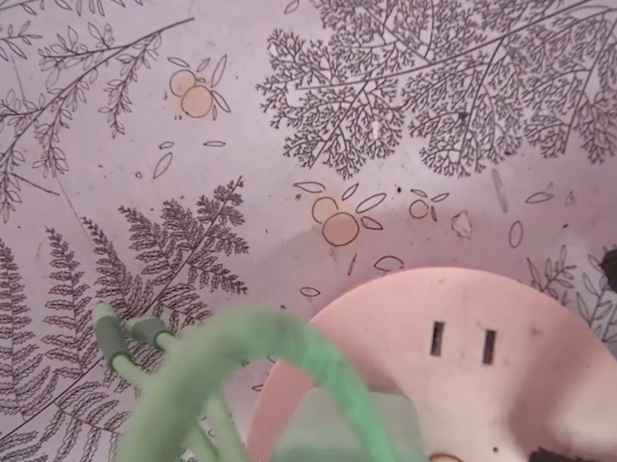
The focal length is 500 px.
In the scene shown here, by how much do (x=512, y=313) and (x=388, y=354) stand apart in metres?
0.031

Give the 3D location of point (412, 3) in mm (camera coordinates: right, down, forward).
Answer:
(32, -65, 154)

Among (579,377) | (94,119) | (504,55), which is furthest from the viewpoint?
(94,119)

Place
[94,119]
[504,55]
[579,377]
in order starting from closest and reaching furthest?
1. [579,377]
2. [504,55]
3. [94,119]

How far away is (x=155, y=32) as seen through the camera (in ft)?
0.547

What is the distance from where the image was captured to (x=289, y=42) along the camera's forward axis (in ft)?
0.523

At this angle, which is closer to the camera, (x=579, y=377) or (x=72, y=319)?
(x=579, y=377)

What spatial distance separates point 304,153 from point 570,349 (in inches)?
3.55

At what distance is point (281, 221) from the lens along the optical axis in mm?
157

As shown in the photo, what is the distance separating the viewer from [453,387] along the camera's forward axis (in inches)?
4.65

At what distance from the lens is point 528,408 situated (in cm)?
11.4

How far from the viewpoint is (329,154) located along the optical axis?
0.510 feet

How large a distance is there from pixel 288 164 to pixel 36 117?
8.4cm

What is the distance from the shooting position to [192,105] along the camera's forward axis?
163mm

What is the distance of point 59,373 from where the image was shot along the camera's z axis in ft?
0.545

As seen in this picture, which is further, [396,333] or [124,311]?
[124,311]

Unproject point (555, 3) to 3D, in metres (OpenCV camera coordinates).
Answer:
(0.074, -0.063, 0.147)

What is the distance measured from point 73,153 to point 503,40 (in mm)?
138

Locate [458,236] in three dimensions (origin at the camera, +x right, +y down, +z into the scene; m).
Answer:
(0.045, 0.002, 0.148)

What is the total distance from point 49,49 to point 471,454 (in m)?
0.171

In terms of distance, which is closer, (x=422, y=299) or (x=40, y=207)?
(x=422, y=299)

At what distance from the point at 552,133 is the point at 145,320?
5.31 inches

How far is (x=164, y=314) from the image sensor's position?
0.530 ft
